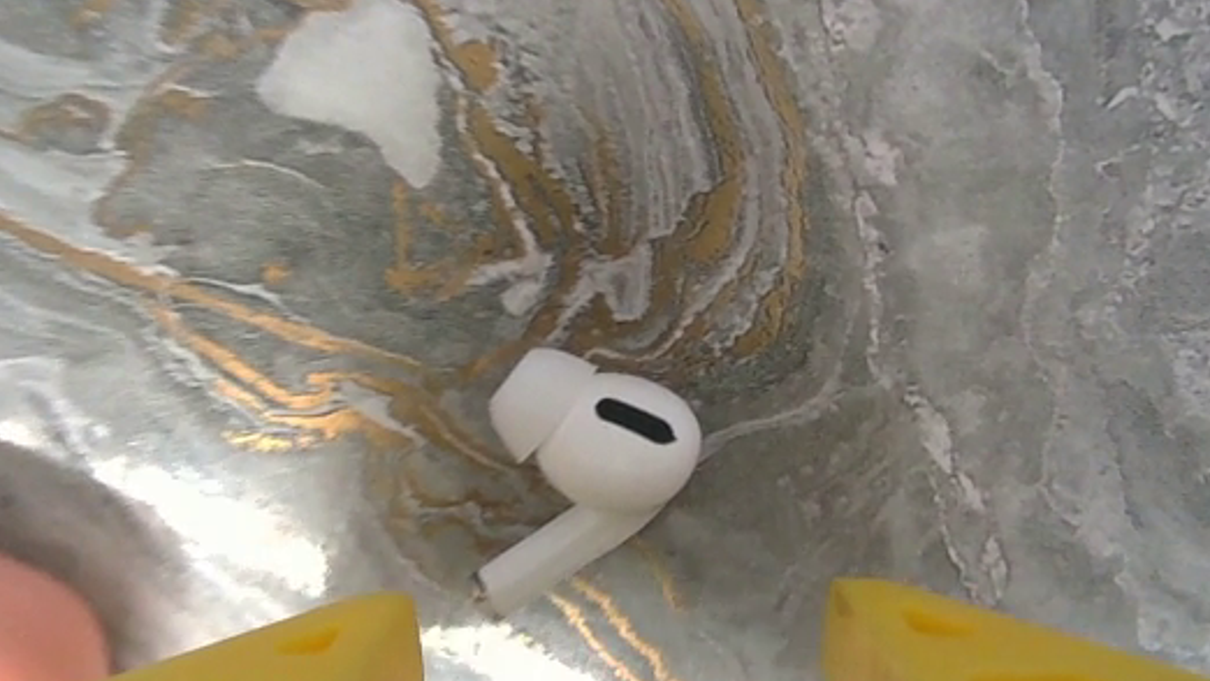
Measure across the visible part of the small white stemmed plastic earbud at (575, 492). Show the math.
Physical size: about 2.3 cm
Opposite edges: (489, 406), (624, 540)
Size in pixels = sqrt((624 - 489)^2 + (540 - 406)^2) = 190 px
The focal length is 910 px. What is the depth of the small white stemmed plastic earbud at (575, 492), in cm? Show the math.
Depth = focal length * physical size / size in pixels = 910 * 2.3 / 190 = 11.0 cm
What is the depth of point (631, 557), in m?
0.108
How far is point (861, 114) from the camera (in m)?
0.101
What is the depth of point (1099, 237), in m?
0.103
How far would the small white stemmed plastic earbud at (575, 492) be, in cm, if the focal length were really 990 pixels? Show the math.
Depth = focal length * physical size / size in pixels = 990 * 2.3 / 190 = 12.0 cm
